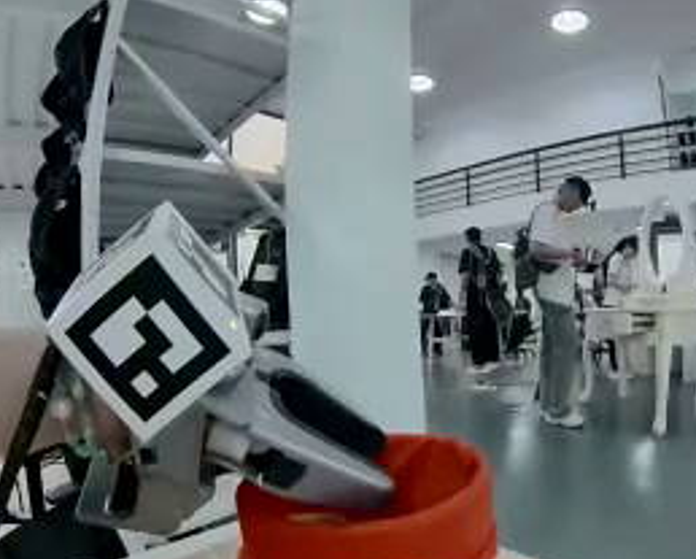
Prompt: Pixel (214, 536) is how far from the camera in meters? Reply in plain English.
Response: As far as I can tell, pixel (214, 536) is 0.522 m from the camera.

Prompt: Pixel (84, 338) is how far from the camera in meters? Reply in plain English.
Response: As far as I can tell, pixel (84, 338) is 0.165 m from the camera.

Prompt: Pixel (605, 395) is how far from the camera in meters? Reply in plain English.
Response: As far as I can tell, pixel (605, 395) is 2.862 m from the camera.

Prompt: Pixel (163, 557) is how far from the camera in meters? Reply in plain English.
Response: As far as I can tell, pixel (163, 557) is 0.468 m from the camera.

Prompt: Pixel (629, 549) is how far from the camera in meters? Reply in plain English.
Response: As far as I can tell, pixel (629, 549) is 0.946 m from the camera.

